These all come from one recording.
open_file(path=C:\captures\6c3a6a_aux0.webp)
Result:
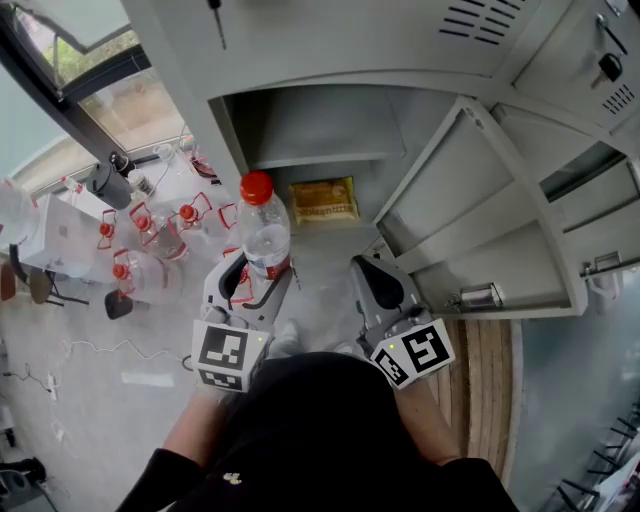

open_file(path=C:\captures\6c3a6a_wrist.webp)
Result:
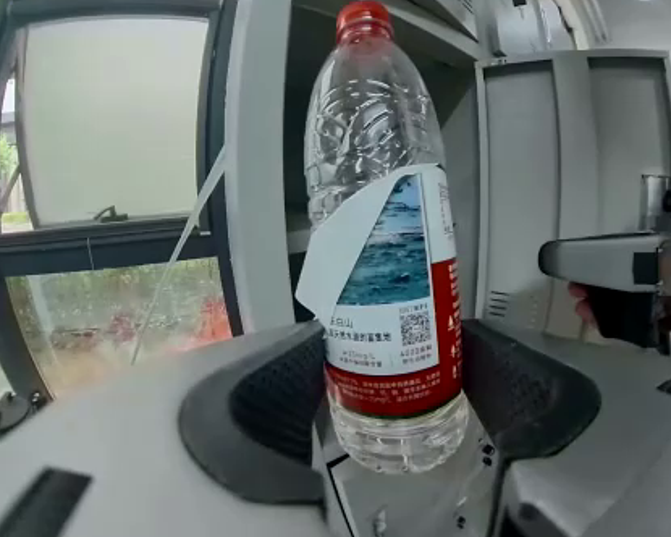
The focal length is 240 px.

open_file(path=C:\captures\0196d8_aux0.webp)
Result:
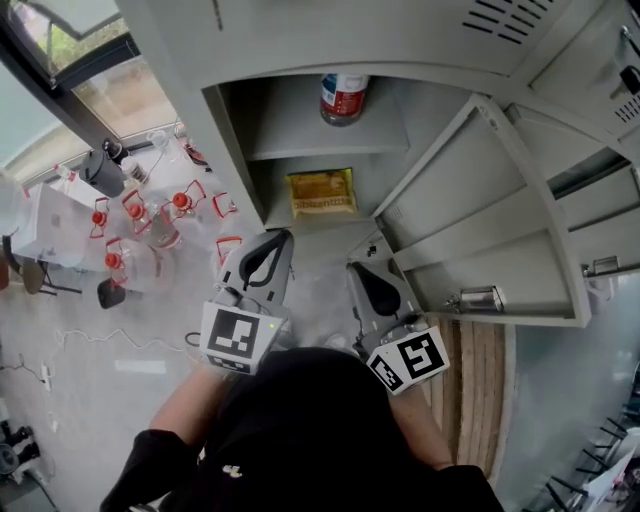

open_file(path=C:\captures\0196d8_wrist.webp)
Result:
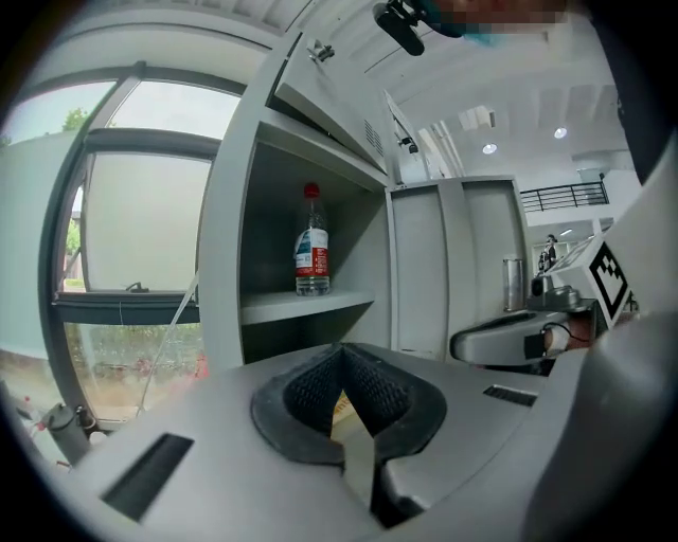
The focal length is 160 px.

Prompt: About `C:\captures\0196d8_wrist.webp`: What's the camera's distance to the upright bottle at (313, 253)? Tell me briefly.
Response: Roughly 27.2 cm from the viewpoint.

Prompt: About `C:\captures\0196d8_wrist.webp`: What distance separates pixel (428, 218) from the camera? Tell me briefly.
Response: 26.6 cm from the camera.

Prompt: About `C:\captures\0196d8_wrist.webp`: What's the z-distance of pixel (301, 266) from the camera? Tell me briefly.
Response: I'd estimate 26.9 cm.

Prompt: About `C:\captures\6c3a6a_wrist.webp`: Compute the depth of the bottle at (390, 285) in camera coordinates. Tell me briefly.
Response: Somewhere near 7.5 cm.

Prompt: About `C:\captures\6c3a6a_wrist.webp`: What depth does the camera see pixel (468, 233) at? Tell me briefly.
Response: Approximately 31.7 cm.

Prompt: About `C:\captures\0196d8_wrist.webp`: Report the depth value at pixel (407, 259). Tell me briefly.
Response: Looks like 28.6 cm.

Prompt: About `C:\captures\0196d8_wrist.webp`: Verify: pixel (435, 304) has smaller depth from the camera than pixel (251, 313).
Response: no

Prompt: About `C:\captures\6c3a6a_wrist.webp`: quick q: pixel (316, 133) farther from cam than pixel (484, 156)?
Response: no

